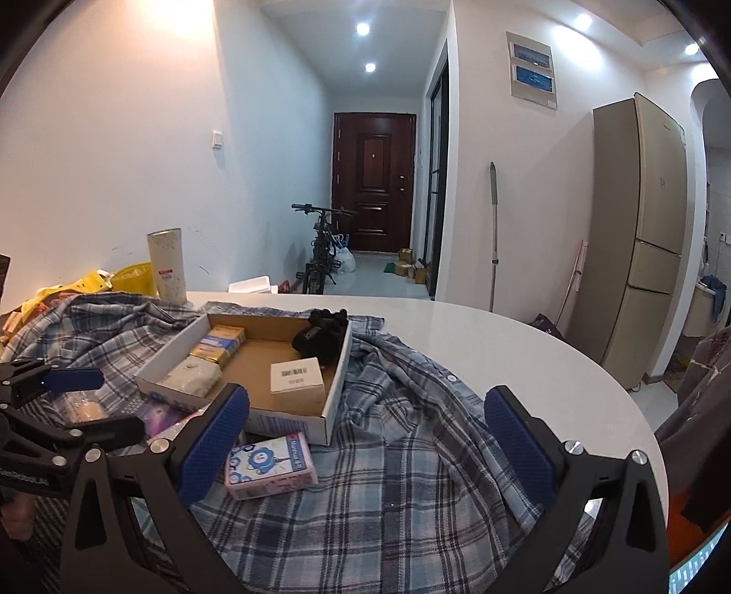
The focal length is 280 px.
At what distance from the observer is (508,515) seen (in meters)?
0.145

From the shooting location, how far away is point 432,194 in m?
2.731

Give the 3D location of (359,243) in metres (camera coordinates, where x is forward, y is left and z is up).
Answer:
(4.205, 0.068, 0.943)

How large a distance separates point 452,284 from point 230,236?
51.95 inches

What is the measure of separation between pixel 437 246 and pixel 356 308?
7.145 feet

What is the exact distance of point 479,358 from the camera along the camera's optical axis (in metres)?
0.392

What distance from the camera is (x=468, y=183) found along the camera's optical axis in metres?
1.332

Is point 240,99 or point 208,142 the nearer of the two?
point 208,142

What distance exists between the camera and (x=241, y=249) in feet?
5.288

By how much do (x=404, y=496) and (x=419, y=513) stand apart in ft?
0.064

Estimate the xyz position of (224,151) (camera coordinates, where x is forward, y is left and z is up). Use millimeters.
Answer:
(1233, 766, 847)

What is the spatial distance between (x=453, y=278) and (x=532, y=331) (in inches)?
43.24

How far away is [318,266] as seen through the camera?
2.029 meters

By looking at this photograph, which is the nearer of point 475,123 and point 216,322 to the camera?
point 216,322

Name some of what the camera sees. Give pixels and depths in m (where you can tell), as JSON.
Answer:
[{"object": "plaid cloth", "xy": [402, 457], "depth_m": 0.222}, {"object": "fridge", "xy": [649, 228]}, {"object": "shallow cardboard box", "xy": [336, 398], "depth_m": 0.255}, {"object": "beige carton", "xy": [295, 375], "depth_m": 0.261}, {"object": "round white table", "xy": [526, 347], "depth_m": 0.420}, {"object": "tall white tube", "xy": [167, 267], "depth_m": 0.476}]

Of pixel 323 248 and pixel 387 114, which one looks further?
pixel 387 114

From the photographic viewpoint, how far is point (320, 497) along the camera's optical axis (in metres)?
0.182

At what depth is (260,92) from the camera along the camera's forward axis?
1.409m
